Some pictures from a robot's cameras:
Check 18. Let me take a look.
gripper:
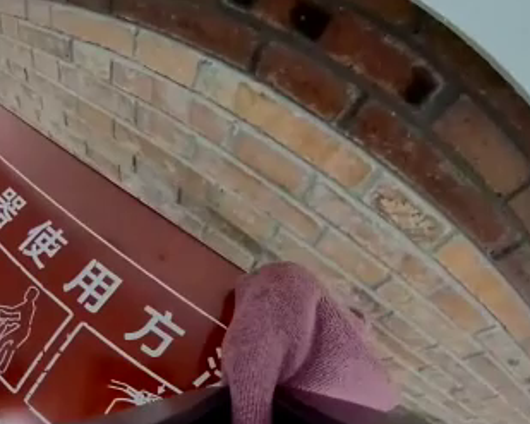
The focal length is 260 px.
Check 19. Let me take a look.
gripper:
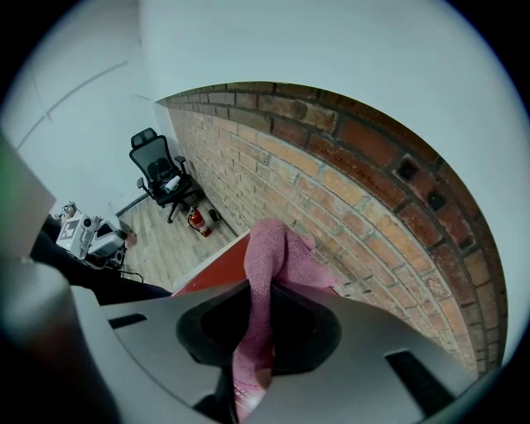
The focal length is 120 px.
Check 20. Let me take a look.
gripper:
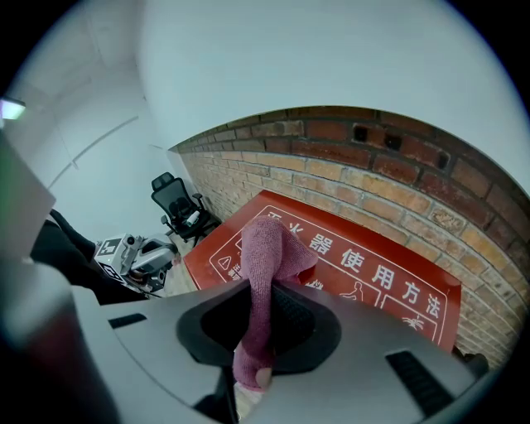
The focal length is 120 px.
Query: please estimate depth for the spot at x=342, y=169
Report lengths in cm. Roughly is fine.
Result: 30 cm
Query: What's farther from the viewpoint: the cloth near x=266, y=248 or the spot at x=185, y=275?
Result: the spot at x=185, y=275
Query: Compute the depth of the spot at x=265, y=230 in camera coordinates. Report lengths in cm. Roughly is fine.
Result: 10 cm
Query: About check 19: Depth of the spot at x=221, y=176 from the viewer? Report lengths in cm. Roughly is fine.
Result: 82 cm
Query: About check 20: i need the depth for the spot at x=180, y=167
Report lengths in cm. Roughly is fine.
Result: 172 cm
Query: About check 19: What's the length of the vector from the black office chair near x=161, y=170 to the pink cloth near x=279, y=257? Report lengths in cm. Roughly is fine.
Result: 185 cm
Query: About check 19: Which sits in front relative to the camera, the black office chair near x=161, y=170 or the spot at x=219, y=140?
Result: the spot at x=219, y=140
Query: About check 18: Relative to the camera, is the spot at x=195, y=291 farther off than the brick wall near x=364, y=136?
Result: no
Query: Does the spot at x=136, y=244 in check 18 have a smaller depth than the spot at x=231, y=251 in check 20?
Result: yes
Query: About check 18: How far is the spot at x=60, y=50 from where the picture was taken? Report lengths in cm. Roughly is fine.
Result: 39 cm
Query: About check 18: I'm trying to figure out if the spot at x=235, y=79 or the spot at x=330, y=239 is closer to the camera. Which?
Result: the spot at x=235, y=79
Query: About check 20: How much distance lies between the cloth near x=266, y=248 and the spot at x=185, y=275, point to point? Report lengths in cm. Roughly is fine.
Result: 187 cm
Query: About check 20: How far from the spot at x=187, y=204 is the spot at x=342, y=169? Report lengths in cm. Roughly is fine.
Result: 191 cm
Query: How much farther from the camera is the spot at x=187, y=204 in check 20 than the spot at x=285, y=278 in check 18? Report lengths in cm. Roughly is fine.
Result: 156 cm
